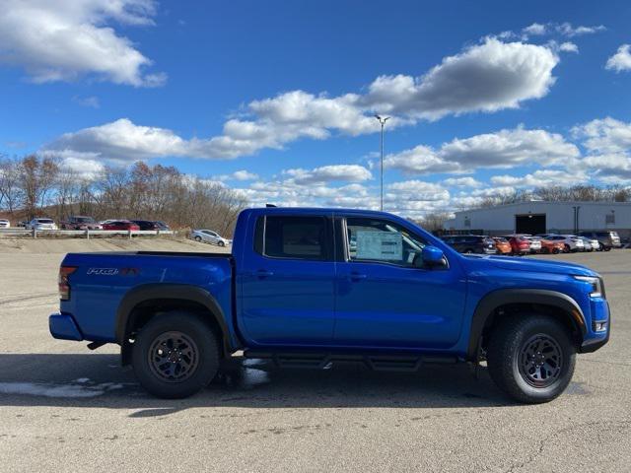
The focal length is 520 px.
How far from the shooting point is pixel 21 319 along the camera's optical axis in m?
9.80

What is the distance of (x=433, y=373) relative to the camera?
245 inches

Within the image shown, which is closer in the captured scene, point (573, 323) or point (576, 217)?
point (573, 323)

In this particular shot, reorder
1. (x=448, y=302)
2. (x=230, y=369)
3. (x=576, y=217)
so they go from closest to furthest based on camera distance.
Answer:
(x=448, y=302) < (x=230, y=369) < (x=576, y=217)

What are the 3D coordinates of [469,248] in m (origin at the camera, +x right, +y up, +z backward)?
(10.40, -0.83, -34.97)

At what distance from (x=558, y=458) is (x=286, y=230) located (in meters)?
3.06

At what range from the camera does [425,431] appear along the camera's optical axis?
14.3ft

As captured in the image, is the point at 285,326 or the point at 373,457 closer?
the point at 373,457

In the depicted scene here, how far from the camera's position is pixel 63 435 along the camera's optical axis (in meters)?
4.27

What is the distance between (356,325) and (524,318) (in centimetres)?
164

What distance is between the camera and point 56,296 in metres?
13.6

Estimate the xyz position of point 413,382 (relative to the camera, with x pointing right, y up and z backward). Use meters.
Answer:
(1.11, -1.65, -5.85)

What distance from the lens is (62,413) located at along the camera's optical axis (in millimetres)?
4793

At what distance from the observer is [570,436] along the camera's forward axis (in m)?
4.27

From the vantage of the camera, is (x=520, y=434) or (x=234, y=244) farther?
(x=234, y=244)

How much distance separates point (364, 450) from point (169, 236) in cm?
4556

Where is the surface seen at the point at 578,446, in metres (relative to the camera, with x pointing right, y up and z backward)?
(2.04, -1.64, -4.04)

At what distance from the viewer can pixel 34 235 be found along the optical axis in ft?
118

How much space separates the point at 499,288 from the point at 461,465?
1.80 m

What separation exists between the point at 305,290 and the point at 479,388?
2.27m

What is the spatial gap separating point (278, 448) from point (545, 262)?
319cm

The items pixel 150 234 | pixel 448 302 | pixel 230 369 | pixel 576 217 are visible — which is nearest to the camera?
pixel 448 302

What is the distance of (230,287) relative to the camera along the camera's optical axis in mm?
5094
